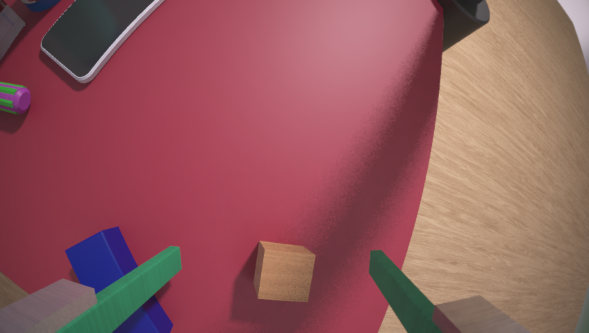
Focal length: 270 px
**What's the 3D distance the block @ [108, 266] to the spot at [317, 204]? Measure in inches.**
5.3in

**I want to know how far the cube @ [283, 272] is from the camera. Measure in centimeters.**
13.5cm

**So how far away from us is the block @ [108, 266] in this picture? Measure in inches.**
4.5in

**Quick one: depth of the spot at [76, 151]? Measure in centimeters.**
13.8cm

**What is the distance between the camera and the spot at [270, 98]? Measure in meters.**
0.173m

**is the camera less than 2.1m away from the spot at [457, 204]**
yep

